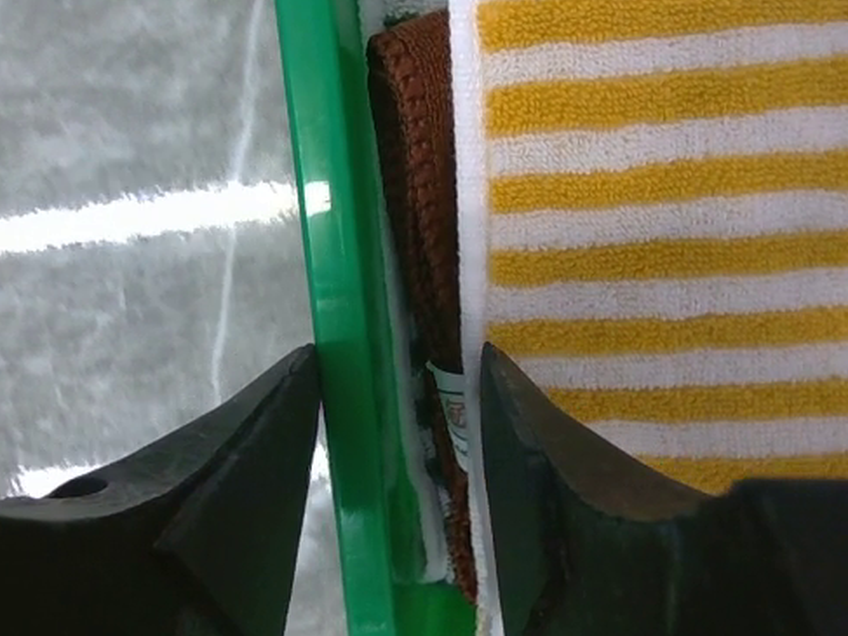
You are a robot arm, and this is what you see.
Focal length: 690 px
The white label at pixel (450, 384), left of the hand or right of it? right
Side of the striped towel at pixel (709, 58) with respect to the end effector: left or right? right
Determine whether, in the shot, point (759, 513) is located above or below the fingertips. below
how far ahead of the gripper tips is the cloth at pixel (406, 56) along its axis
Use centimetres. 5.5cm
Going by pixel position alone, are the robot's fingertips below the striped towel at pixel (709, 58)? yes
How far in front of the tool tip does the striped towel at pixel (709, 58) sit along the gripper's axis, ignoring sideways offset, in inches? 2.3in
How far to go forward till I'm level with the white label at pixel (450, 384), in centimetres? 0.6cm
